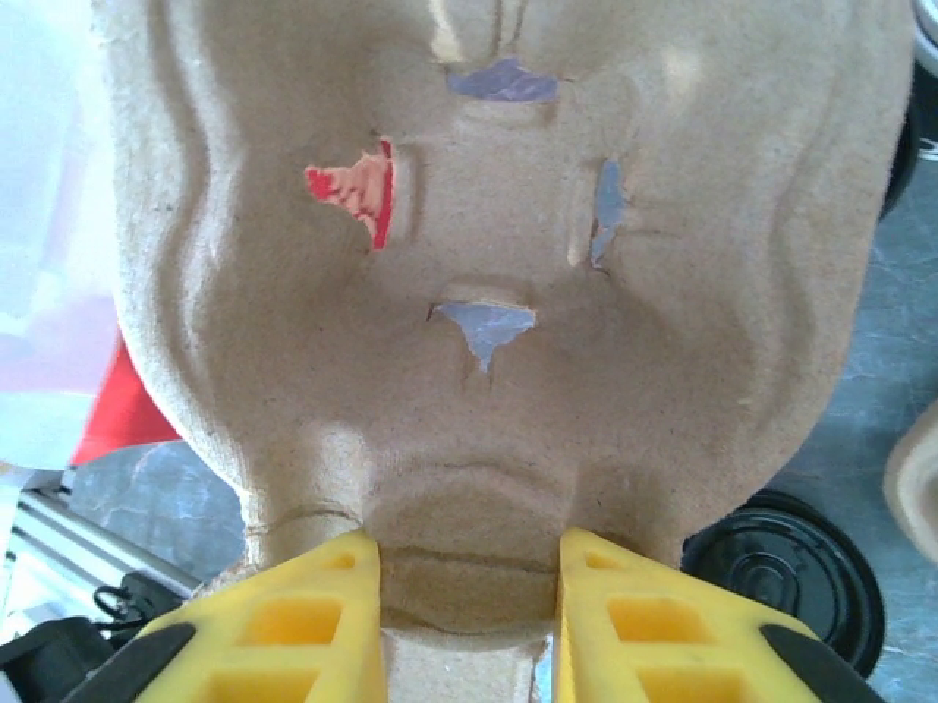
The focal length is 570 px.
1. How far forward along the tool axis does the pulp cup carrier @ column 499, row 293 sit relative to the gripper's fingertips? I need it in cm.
3.9 cm
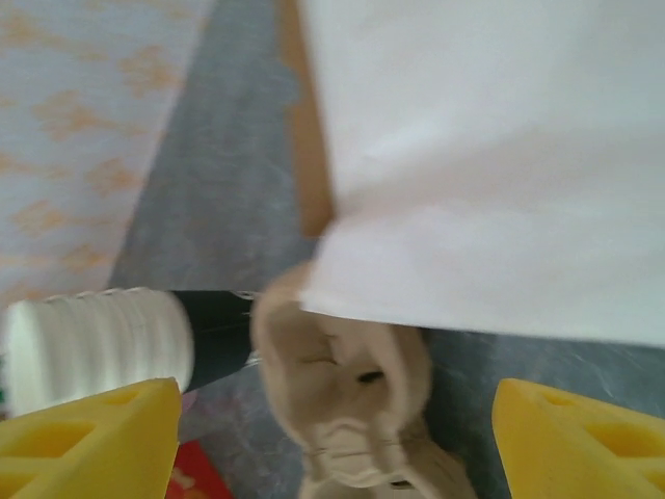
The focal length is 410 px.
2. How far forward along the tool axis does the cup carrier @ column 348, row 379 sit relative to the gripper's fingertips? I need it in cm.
13.5 cm
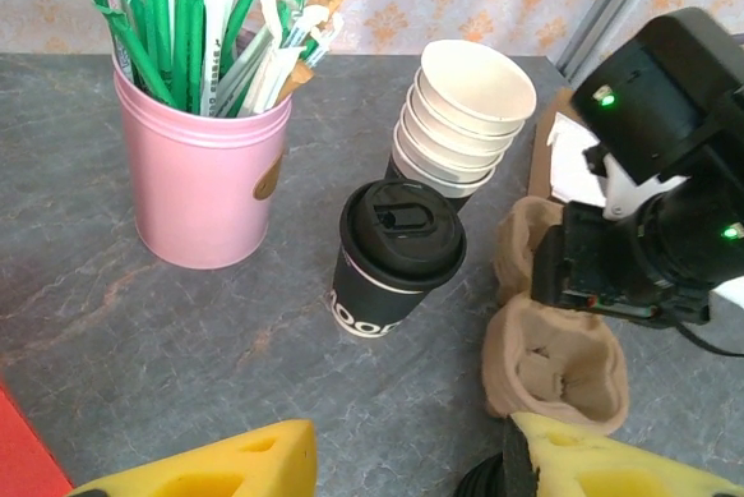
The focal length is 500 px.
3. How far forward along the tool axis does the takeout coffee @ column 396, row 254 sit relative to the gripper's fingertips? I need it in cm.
21.5 cm
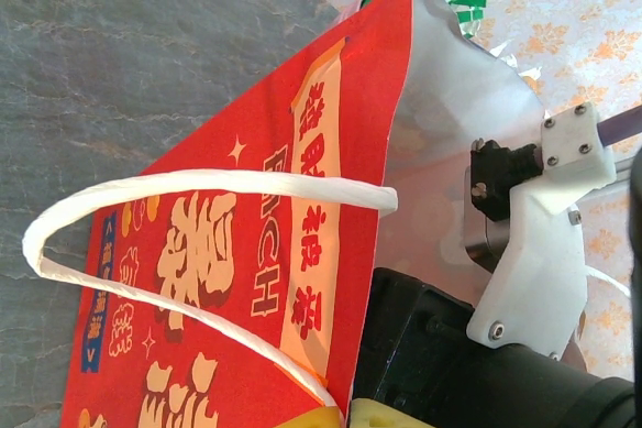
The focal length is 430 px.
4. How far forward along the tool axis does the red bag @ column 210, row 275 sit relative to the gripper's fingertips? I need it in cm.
7.0 cm
